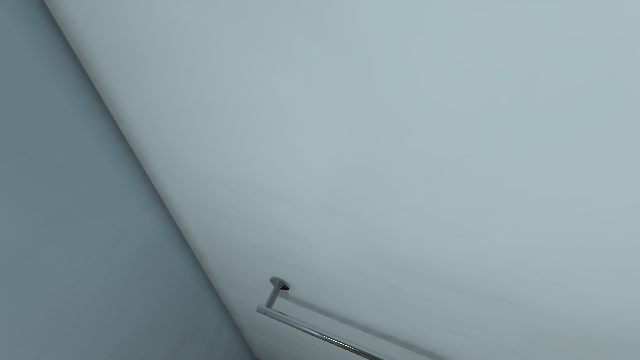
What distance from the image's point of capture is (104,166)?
0.53 metres

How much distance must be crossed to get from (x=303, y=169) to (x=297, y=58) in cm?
15.2

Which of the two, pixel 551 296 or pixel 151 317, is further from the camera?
pixel 151 317

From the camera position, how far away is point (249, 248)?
2.247 ft

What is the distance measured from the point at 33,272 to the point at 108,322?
8.30 inches

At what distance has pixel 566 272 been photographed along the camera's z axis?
1.267 ft

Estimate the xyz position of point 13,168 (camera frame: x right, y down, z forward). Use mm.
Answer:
(-358, -13, 407)

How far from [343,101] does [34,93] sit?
0.36 metres

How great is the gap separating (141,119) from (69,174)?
4.74 inches

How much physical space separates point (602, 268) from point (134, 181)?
25.83 inches

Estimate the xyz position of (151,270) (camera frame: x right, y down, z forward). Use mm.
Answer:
(-341, 183, 704)

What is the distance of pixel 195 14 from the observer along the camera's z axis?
322mm

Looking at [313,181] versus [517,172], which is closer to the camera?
[517,172]

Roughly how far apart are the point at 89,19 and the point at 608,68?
1.568 ft

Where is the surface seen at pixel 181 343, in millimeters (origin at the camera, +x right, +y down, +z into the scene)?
(-362, 427, 908)

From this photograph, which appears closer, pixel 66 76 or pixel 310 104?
pixel 310 104

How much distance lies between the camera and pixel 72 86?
444 millimetres

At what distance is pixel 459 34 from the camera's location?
24.7 cm

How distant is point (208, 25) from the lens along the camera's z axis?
32.5 centimetres

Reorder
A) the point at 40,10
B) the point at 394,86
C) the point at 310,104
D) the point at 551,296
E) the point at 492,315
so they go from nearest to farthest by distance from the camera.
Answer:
1. the point at 394,86
2. the point at 310,104
3. the point at 40,10
4. the point at 551,296
5. the point at 492,315

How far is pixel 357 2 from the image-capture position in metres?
0.26

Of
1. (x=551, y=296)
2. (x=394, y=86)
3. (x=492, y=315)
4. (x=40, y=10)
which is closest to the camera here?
(x=394, y=86)

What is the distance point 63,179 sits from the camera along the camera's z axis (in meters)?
0.47
